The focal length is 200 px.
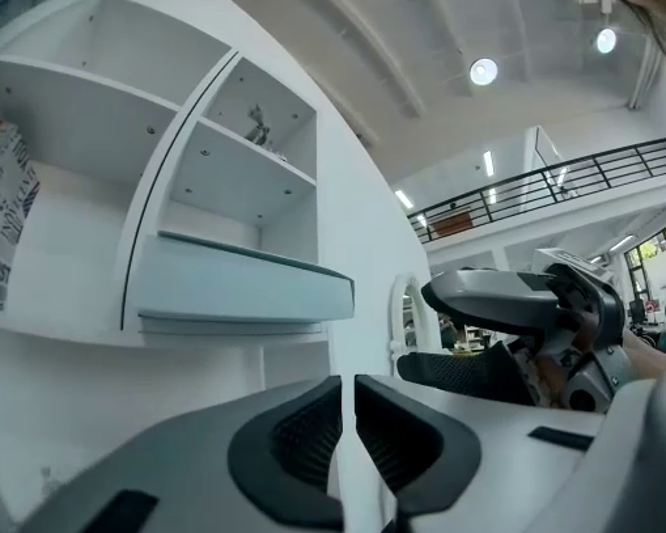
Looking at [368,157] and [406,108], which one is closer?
[368,157]

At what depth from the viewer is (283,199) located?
0.46 metres

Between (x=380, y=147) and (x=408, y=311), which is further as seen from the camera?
(x=380, y=147)

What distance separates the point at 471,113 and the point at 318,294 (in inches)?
229.85

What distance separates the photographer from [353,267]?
885 millimetres

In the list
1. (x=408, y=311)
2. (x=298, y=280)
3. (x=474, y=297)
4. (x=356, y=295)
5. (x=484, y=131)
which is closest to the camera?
(x=474, y=297)

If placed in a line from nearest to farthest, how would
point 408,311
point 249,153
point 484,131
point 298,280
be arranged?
point 298,280 < point 249,153 < point 408,311 < point 484,131

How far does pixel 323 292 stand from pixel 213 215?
411 mm

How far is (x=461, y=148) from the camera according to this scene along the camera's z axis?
4.04 m

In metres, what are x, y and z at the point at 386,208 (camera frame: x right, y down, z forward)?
(0.418, -0.458, 1.501)

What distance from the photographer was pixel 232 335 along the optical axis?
8.65 inches

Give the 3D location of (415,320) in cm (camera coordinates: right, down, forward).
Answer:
(61.9, 40.1, 137.5)

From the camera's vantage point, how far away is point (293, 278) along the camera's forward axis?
0.21m

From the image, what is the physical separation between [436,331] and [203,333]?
191.3 centimetres

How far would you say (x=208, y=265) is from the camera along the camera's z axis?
5.87 inches

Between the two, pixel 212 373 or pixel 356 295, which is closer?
pixel 212 373

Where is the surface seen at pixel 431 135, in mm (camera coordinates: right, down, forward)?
(2348, -3268, 4088)

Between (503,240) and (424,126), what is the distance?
128.60 inches

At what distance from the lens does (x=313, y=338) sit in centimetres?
31.4

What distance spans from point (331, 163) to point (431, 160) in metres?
4.74

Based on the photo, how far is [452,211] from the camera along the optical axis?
3.91 metres

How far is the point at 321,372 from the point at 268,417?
11.76 inches

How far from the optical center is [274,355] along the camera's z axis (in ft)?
1.42
